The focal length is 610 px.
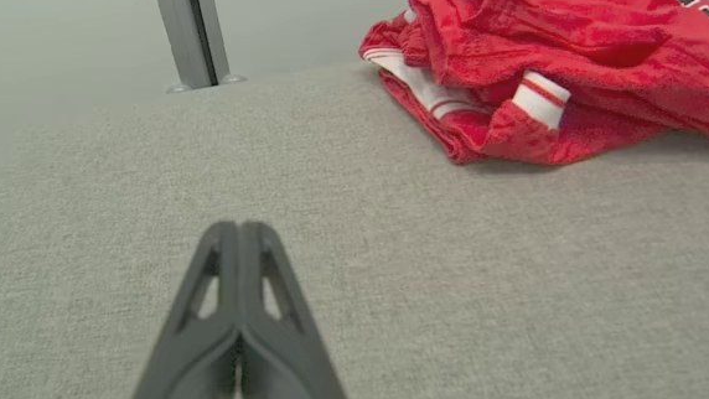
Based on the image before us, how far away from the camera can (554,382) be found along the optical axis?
0.22m

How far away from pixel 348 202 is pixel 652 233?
0.13 m

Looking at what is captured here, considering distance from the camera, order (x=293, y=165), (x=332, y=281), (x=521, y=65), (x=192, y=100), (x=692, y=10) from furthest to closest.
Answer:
(x=192, y=100)
(x=692, y=10)
(x=293, y=165)
(x=521, y=65)
(x=332, y=281)

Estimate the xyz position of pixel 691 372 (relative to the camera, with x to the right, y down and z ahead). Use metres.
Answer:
(0.113, 0.059, 0.226)

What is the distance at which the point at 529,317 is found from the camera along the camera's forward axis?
0.24 meters

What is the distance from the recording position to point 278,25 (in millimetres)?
721

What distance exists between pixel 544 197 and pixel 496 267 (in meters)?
0.05

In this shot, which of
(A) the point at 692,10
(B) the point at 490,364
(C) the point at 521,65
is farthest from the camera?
(A) the point at 692,10

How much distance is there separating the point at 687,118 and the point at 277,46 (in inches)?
20.13

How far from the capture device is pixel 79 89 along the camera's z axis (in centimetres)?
73.0

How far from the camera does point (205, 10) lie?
70.1cm

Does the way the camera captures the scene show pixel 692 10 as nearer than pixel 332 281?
No

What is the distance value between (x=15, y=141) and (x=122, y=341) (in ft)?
0.81

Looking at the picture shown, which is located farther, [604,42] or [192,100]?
[192,100]

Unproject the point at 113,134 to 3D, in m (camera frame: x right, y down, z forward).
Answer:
(-0.167, -0.046, 0.400)

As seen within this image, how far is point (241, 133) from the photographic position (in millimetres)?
376

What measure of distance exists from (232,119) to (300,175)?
0.10 meters

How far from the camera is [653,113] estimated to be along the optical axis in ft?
1.04

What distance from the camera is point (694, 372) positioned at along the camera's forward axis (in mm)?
226

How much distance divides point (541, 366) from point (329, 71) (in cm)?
29.5

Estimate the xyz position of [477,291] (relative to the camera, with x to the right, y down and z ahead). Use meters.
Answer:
(0.048, 0.037, 0.257)

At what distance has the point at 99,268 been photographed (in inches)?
10.99

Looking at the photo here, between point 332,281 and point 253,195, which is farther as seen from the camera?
point 253,195
